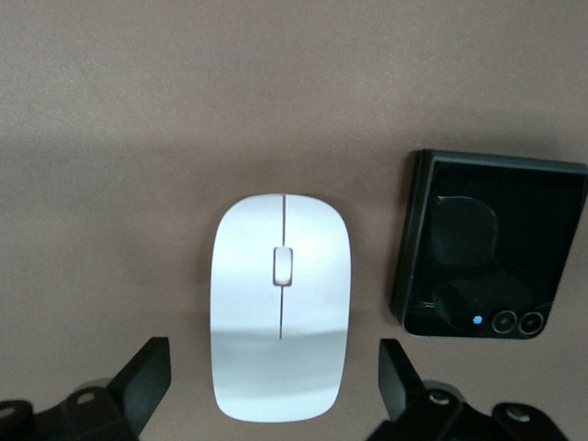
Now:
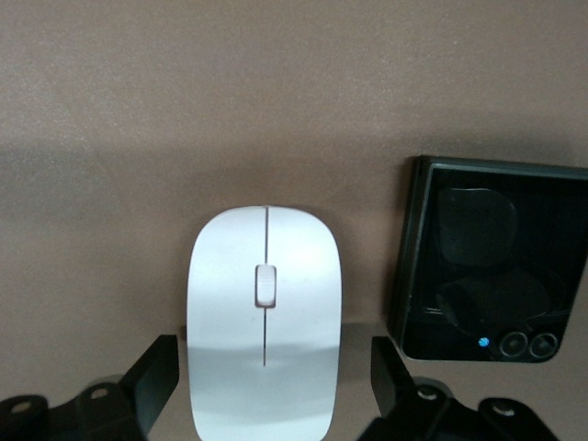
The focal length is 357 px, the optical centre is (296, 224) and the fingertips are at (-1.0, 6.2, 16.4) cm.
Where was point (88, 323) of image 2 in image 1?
[115, 301]
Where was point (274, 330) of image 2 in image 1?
[290, 306]
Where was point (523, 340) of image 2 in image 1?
[512, 318]
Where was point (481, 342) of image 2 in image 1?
[475, 320]
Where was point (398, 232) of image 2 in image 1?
[401, 220]
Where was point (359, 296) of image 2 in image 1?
[365, 278]
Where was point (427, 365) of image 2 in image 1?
[427, 341]
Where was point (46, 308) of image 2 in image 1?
[76, 287]
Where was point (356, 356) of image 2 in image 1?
[361, 334]
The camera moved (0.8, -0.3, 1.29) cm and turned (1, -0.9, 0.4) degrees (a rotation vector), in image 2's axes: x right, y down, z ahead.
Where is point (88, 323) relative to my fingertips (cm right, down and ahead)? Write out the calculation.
In image 1: (115, 301)
Lens distortion: small
Without the rotation = (115, 301) rotated by (-1, 0.9, -0.4) degrees = (122, 308)
Shift in x = 122 - 88 = 34 px
Pixels from centre = 122 - 296 = -174 px
Depth = (focal length * move right - pixels from centre * move ahead) / shift = (357 * 0.8 - (-174) * 1.29) / 34 = (285.6 - (-224.46)) / 34 = 510.06 / 34 = 15.0 cm
Right of the camera = (x - centre x) * depth / focal length = (88 - 296) * 15.0 / 357 = -8.7 cm
Down from the camera = (y - centre y) * depth / focal length = (323 - 224) * 15.0 / 357 = 4.2 cm
From the fingertips = (right, down, depth) - fingertips = (-8.7, 4.2, 15.0) - (-1.0, 6.2, 16.4) = (-7.7, -2.0, -1.4) cm
Between the fingers? no
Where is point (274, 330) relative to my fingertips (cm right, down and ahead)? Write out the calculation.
In image 1: (290, 306)
Lens distortion: small
Without the rotation = (290, 306) rotated by (-1, 0.9, -0.4) degrees = (296, 313)
Shift in x = 296 - 274 = 22 px
Pixels from centre = 296 - 296 = 0 px
Depth = (focal length * move right - pixels from centre * move ahead) / shift = (357 * 0.8 - 0 * 1.29) / 22 = (285.6 - 0) / 22 = 285.6 / 22 = 13.0 cm
Right of the camera = (x - centre x) * depth / focal length = (274 - 296) * 13.0 / 357 = -0.8 cm
Down from the camera = (y - centre y) * depth / focal length = (330 - 224) * 13.0 / 357 = 3.9 cm
From the fingertips = (right, down, depth) - fingertips = (-0.8, 3.9, 13.0) - (-1.0, 6.2, 16.4) = (0.2, -2.3, -3.4) cm
Between the fingers? no
